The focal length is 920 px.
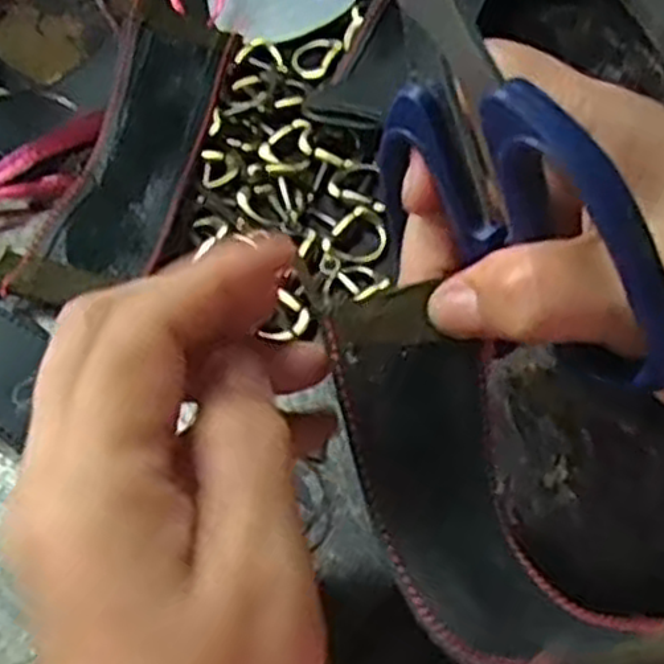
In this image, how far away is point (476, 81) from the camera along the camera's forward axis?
0.642ft

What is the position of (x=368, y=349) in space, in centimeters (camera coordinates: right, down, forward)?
(0.9, 0.4, 22.7)

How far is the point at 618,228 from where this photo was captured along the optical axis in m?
0.192

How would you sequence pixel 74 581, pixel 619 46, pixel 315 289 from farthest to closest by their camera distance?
pixel 619 46, pixel 315 289, pixel 74 581

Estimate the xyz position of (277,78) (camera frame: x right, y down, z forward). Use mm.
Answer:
(-23, -105, 385)

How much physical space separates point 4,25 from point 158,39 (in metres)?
0.094

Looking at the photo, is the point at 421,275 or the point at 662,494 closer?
the point at 421,275

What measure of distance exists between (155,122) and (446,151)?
0.160 metres

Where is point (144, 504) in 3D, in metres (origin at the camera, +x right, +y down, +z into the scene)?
(-0.034, 0.031, 0.166)

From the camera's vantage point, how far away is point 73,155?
33.5 cm

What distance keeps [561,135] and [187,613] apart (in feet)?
0.393

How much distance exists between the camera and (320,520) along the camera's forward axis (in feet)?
0.916

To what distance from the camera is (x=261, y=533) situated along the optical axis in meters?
0.173

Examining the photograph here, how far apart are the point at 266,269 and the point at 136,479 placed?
0.056m

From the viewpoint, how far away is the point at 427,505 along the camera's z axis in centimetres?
22.5

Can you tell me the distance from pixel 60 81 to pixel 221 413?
25.7 centimetres

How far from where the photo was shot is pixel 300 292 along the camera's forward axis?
12.69 inches

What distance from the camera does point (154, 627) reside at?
15.9cm

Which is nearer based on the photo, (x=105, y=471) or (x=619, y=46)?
(x=105, y=471)

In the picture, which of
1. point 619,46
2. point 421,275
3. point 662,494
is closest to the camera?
point 421,275

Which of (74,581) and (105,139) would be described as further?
(105,139)

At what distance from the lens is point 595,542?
273 mm

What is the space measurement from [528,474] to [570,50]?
0.665 ft
